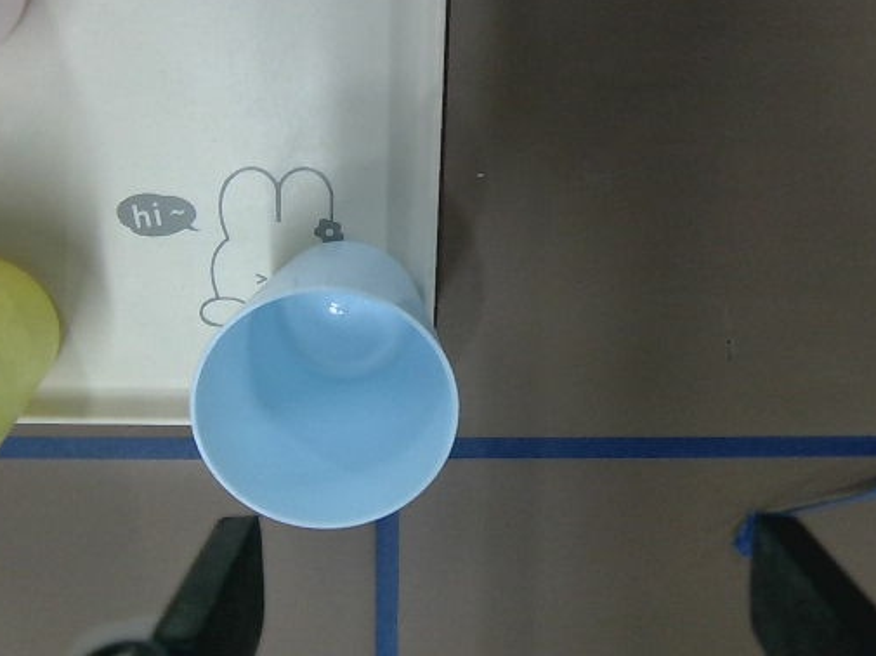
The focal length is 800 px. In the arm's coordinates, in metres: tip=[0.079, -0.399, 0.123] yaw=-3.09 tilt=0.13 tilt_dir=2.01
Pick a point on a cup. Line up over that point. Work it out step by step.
Cup: pixel (326, 400)
Going straight down, the gripper lands at: (466, 297)
Error right in the picture ≈ -0.054 m
Error up in the picture ≈ -0.030 m
Picture right, in the arm's axes = (cos(yaw), sin(yaw)) = (cos(-3.09), sin(-3.09)) = (-0.999, -0.052)
Picture up, in the arm's axes = (-sin(yaw), cos(yaw)) = (0.052, -0.999)
Move = error right × picture right + error up × picture up = -0.054 × (-0.999, -0.052) + (-0.030) × (0.052, -0.999) = (0.052, 0.033) m
Goal = tip + move = (0.079, -0.399) + (0.052, 0.033) = (0.131, -0.366) m
Length of the move = √(0.052² + 0.033²) = 0.062 m
Lined up to begin with (within 0.02 m)? 0.062 ≥ 0.02, so no
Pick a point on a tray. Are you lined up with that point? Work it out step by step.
Tray: pixel (210, 99)
Going straight down, the gripper lands at: (466, 297)
Error right in the picture ≈ -0.090 m
Error up in the picture ≈ 0.079 m
Picture right, in the arm's axes = (cos(yaw), sin(yaw)) = (cos(-3.09), sin(-3.09)) = (-0.999, -0.052)
Picture up, in the arm's axes = (-sin(yaw), cos(yaw)) = (0.052, -0.999)
Move = error right × picture right + error up × picture up = -0.090 × (-0.999, -0.052) + 0.079 × (0.052, -0.999) = (0.094, -0.074) m
Goal = tip + move = (0.079, -0.399) + (0.094, -0.074) = (0.173, -0.473) m
Length of the move = √(0.094² + (-0.074)²) = 0.120 m
Lined up (within 0.02 m)? 0.120 ≥ 0.02, so no
